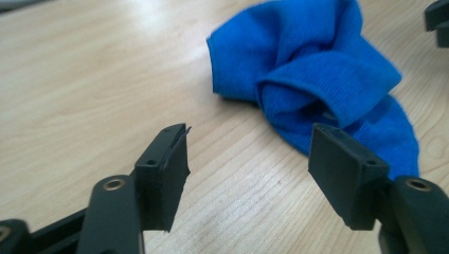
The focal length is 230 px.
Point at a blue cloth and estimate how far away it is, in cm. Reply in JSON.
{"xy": [297, 64], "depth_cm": 17.0}
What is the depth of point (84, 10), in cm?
31.6
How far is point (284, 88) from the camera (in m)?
0.170
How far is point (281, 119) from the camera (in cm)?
17.9
